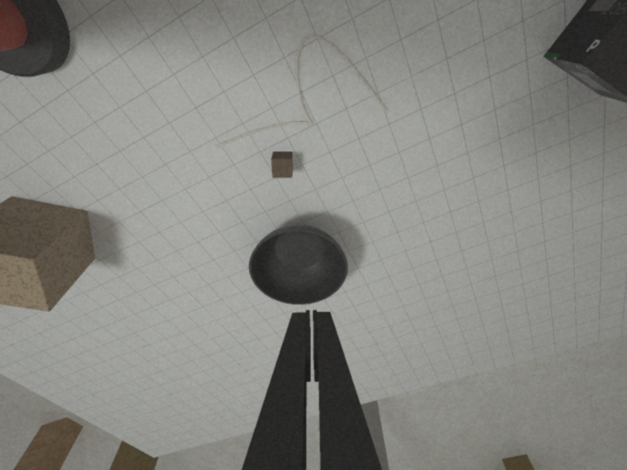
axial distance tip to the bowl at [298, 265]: 27.1 centimetres.
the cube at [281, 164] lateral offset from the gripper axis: Left: 3.2 centimetres.
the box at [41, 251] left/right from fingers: Left: 27.9 centimetres.
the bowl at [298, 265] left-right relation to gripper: Left.
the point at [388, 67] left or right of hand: Right.
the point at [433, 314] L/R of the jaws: Right.
